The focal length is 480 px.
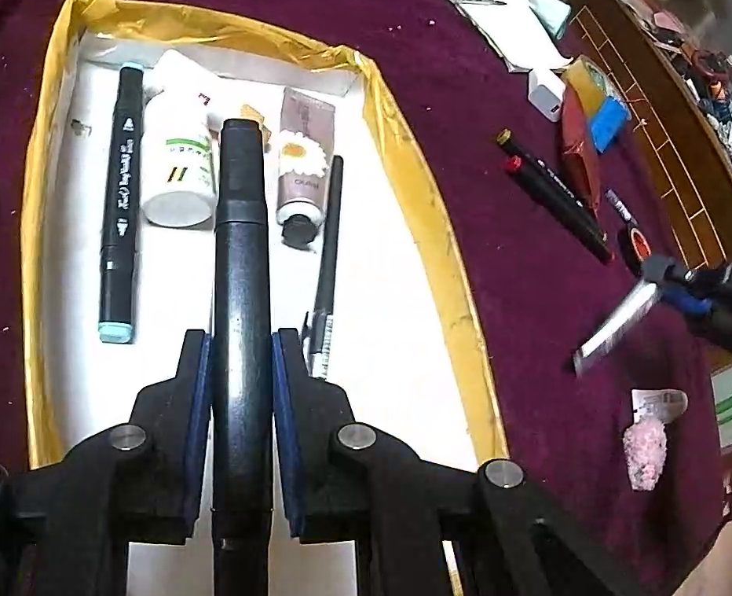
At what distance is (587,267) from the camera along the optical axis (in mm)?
391

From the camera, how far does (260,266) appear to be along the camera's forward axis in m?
0.12

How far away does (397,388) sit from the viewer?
22.8 cm

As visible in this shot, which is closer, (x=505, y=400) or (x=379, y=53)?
(x=505, y=400)

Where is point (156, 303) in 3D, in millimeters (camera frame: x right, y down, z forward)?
(-81, 3, 176)

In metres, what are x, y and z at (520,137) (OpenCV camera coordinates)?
(0.150, -0.141, 0.418)

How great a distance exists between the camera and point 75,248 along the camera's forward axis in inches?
6.37

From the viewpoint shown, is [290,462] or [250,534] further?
[250,534]

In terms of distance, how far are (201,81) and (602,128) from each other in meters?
0.48

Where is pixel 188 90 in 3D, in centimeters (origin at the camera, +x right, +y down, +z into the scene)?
(-8.0, -9.5, 19.6)

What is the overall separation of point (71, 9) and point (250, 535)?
213 mm

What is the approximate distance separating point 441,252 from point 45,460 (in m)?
0.19

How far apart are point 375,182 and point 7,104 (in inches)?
7.84

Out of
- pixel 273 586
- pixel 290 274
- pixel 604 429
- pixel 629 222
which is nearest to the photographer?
pixel 273 586

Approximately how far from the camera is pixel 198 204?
183 mm

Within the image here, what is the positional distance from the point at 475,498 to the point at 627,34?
145.6 cm

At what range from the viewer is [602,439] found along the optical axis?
320mm

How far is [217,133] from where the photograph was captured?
8.18 inches

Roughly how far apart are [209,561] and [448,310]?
152mm

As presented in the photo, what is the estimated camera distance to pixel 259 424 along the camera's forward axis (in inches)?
4.40

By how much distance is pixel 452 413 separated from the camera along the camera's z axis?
232 mm

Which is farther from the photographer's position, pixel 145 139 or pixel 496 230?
pixel 496 230

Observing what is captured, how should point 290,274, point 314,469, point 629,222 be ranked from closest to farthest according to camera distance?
point 314,469 → point 290,274 → point 629,222
